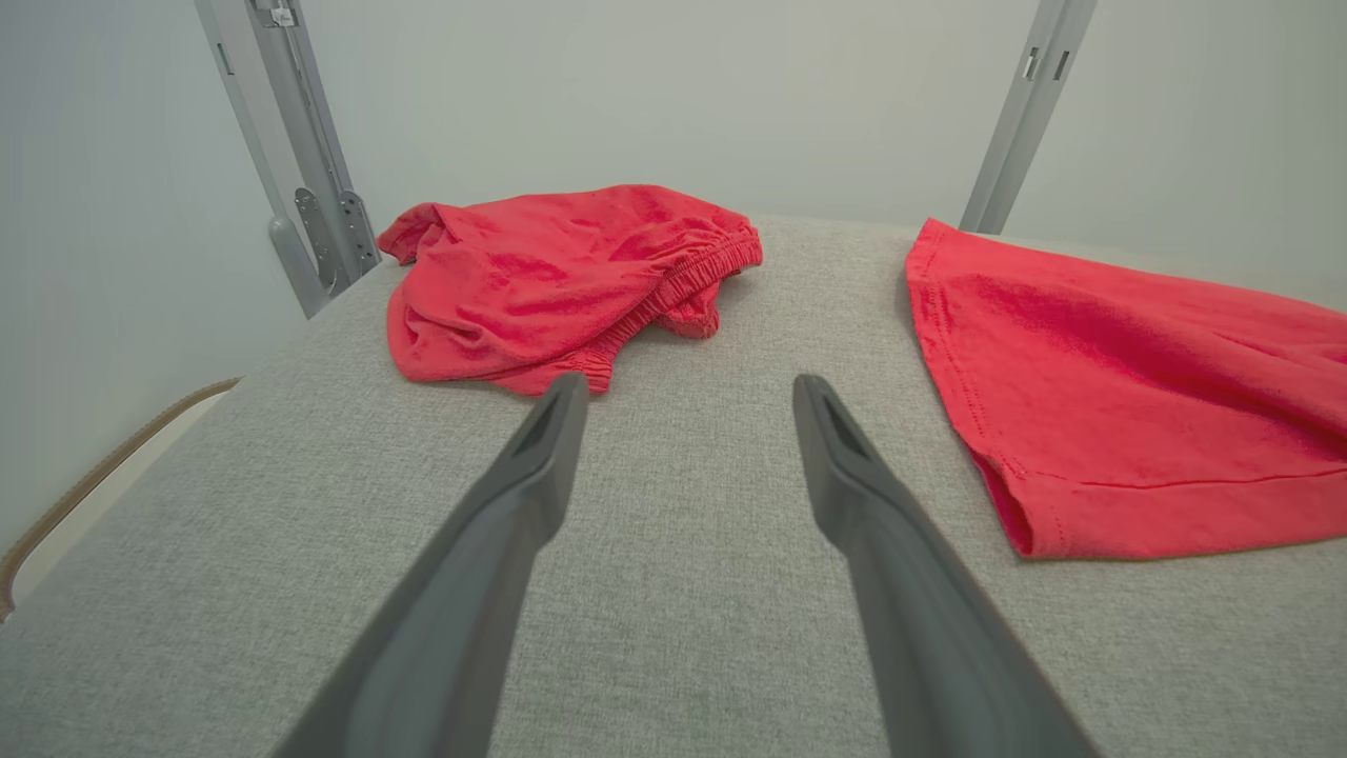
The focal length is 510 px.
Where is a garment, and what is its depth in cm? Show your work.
Location: (526, 254)
Edge pixels: (389, 309), (721, 279)
Apparent size = sqrt((721 - 389)**2 + (309 - 279)**2) = 333 px
Actual size ~ 19.4 cm
Distance from the camera = focal length * actual size / apparent size = 510 * 19.4 / 333 = 29.7 cm
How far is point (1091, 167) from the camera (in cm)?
72.2
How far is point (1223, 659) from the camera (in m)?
0.173
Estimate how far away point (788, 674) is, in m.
0.171
